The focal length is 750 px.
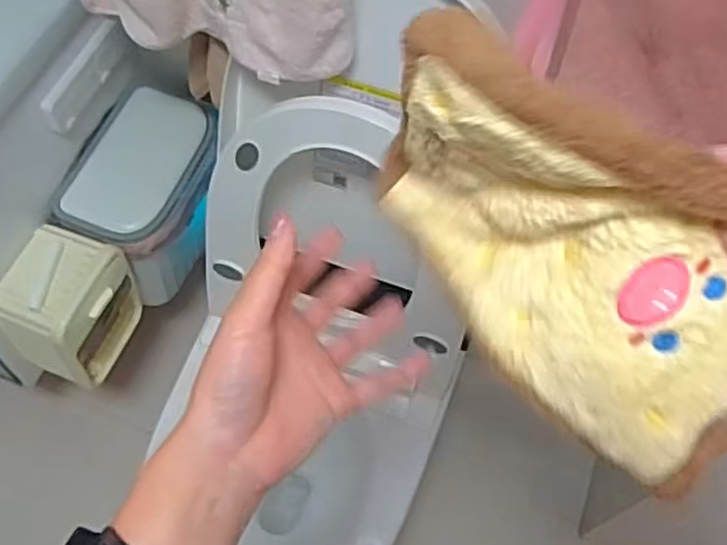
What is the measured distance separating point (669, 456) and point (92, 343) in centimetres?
89.4

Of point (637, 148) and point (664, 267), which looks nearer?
point (637, 148)

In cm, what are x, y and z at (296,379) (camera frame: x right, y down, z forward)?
(-3.5, 5.4, 37.8)

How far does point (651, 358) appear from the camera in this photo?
0.311 meters

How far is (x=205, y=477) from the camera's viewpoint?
1.100ft

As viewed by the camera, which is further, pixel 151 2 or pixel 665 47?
pixel 151 2

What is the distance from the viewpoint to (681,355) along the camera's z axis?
308 millimetres

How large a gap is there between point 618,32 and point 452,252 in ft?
1.070

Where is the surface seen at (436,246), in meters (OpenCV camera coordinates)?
(0.036, -0.013, 0.383)

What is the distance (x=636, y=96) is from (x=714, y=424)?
396 mm

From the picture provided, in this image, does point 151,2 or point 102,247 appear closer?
point 151,2

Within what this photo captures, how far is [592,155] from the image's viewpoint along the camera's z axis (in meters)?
0.268

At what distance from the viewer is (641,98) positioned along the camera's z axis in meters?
0.645

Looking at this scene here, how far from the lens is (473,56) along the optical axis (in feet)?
0.890

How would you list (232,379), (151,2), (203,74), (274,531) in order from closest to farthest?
(232,379)
(151,2)
(203,74)
(274,531)

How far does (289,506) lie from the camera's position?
1177 millimetres

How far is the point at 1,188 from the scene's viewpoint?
88.8 cm

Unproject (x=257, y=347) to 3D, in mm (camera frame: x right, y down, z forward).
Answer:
(-50, 35, 346)

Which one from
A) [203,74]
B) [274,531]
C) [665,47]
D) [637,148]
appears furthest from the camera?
[274,531]

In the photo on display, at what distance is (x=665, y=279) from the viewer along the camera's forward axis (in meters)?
0.303

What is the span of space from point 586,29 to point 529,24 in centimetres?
16.1

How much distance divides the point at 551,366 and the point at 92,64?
815 mm

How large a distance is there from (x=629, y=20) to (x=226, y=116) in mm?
474
